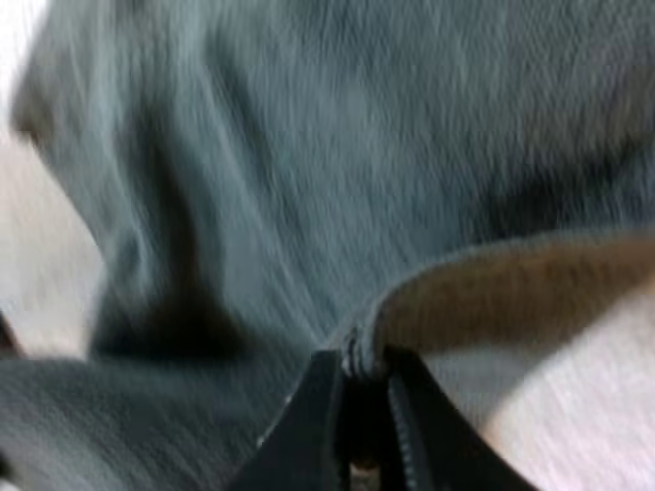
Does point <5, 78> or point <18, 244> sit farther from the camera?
point <18, 244>

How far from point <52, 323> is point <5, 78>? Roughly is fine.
approx. 15 centimeters

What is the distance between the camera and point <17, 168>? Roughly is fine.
approx. 36 centimeters

